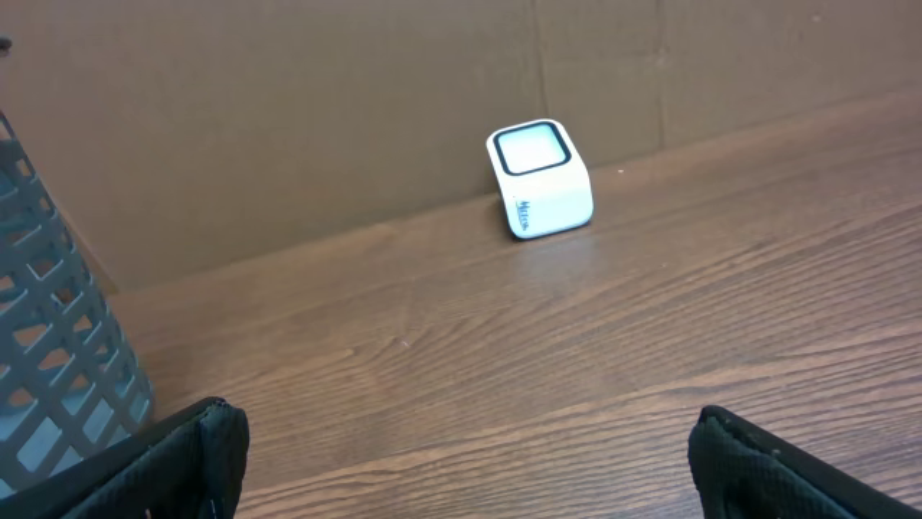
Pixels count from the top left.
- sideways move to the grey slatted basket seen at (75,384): 23cm left.
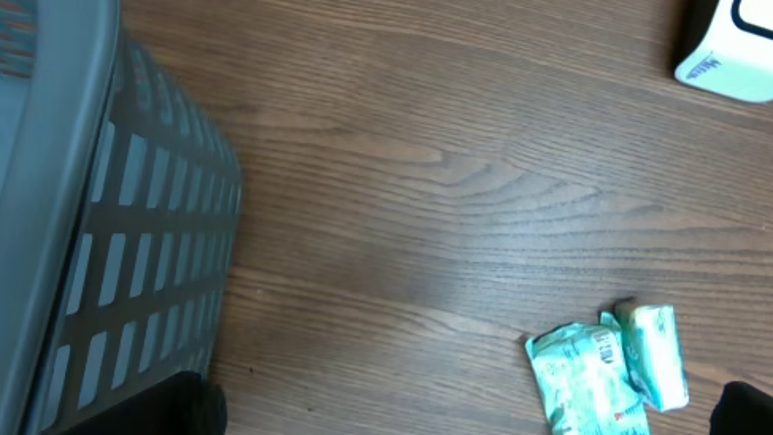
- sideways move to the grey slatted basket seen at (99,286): 12cm left.
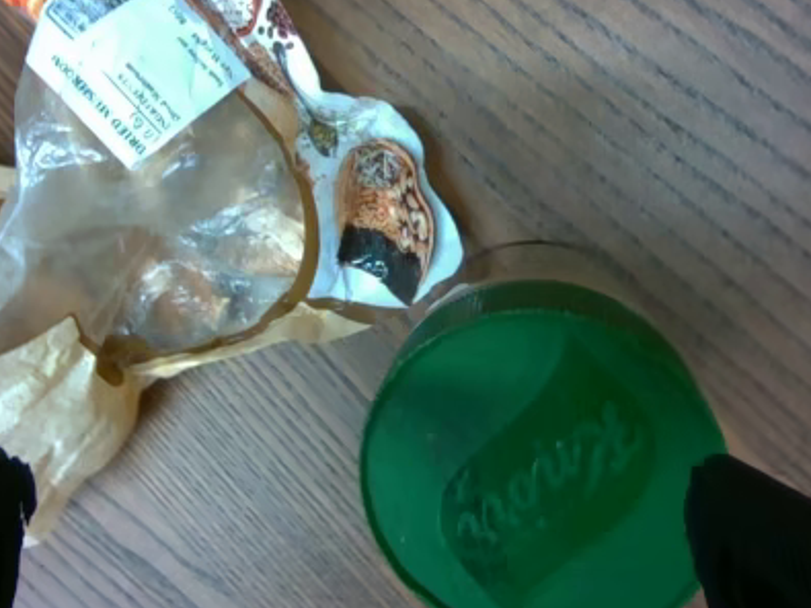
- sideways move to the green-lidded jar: 3cm right.
